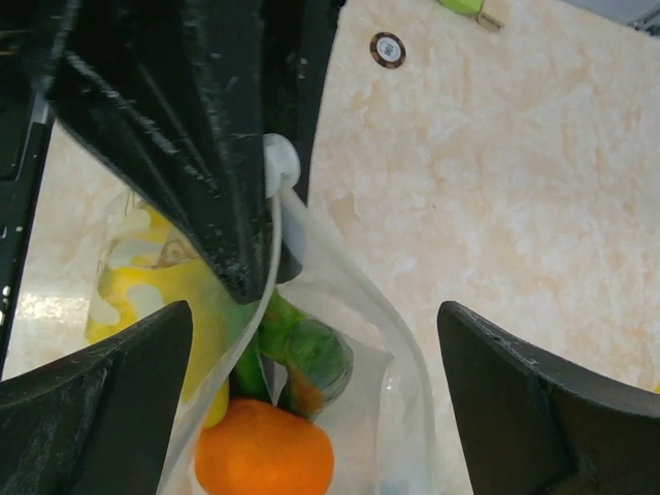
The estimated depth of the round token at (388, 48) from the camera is 459 mm.
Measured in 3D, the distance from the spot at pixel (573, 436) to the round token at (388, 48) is 454 mm.
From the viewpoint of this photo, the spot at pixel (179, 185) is 122 mm away.
